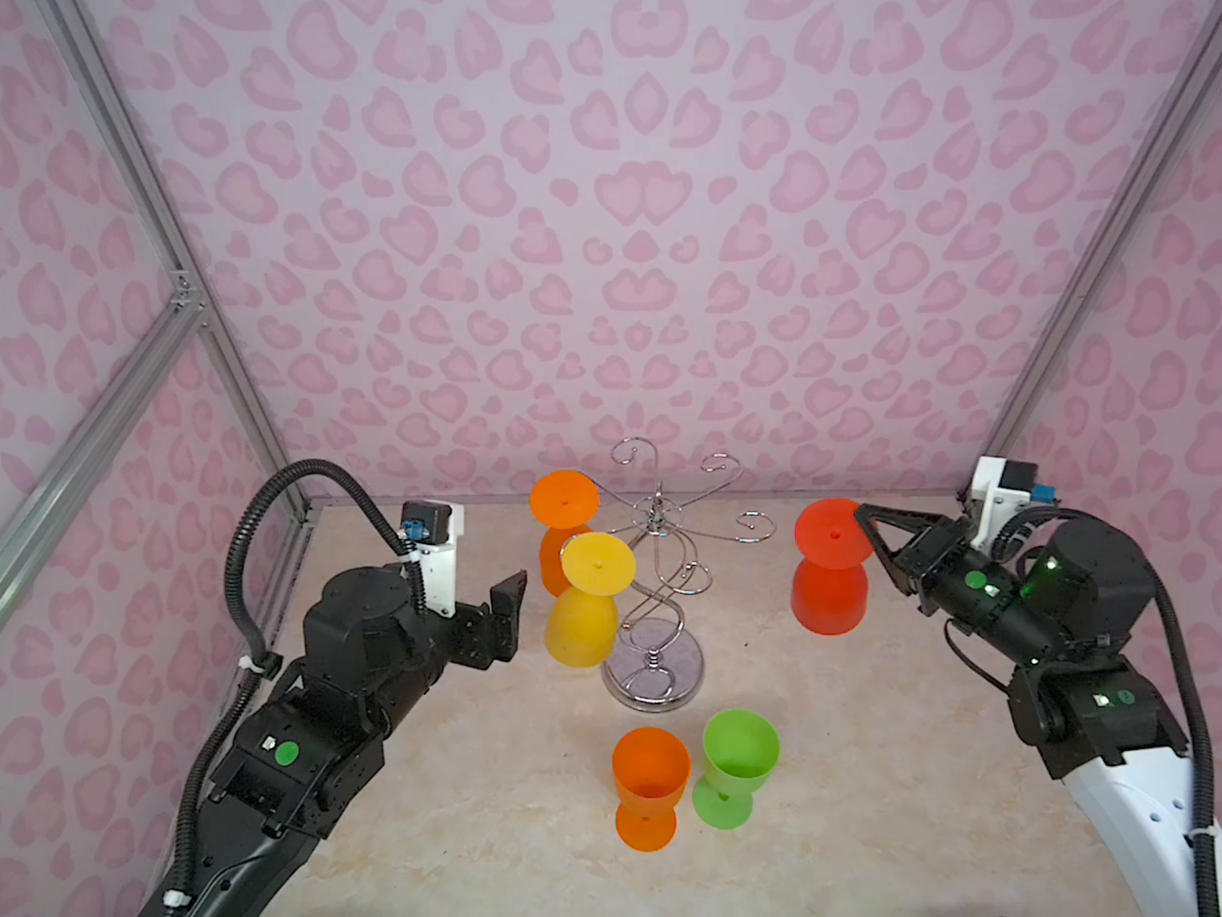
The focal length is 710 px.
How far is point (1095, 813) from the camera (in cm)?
47.9
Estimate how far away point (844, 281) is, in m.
0.971
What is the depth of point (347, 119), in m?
0.820
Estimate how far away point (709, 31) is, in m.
0.765
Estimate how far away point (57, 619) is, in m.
0.738
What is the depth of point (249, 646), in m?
0.487
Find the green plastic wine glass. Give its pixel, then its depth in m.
(742, 748), 0.824 m
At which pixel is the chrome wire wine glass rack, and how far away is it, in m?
(654, 661), 0.995 m
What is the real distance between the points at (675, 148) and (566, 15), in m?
0.180
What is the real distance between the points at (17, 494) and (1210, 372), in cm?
127.0
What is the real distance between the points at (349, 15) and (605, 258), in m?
0.379
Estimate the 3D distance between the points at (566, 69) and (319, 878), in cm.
97.3
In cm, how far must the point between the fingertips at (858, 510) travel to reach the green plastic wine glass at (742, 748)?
32.0
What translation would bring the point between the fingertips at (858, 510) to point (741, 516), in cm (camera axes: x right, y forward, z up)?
-9.4, 7.8, -0.1
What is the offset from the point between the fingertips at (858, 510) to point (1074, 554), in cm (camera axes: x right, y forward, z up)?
8.3, -17.8, -4.3
